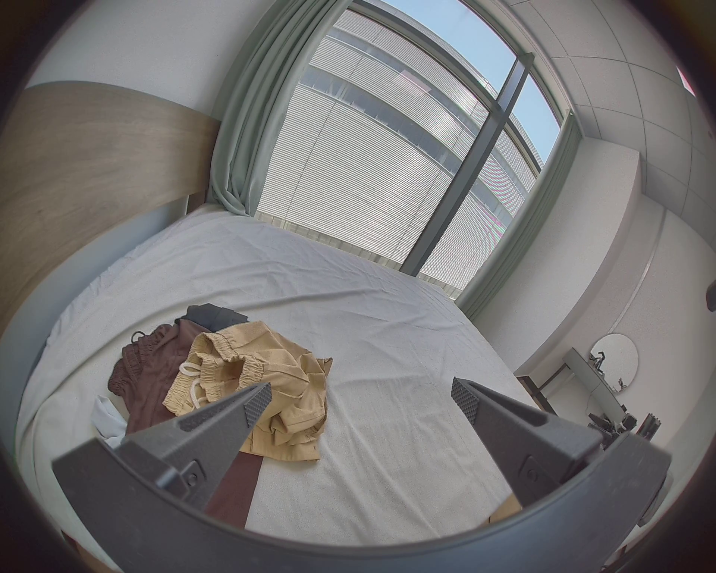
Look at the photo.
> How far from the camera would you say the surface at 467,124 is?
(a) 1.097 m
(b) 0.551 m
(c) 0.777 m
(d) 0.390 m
a
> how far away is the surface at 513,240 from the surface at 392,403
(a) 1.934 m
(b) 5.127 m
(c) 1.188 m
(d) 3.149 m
a
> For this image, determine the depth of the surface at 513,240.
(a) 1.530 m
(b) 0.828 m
a
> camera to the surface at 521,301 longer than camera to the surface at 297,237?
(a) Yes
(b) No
a
